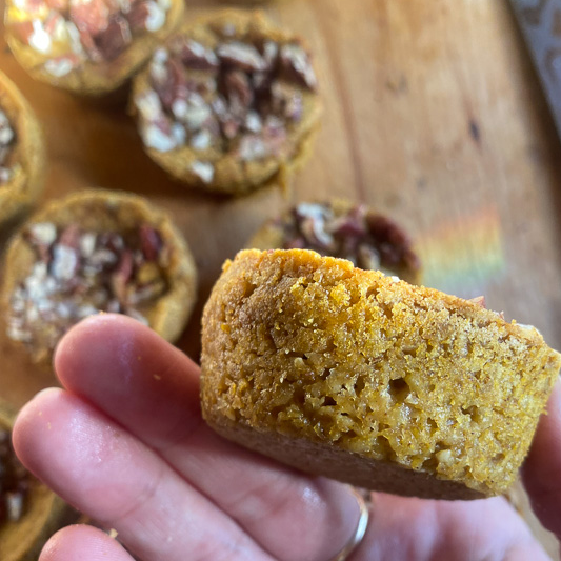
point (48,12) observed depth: 29.3 cm
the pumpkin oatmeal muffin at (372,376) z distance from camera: 16.6 cm
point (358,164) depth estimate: 31.0 cm
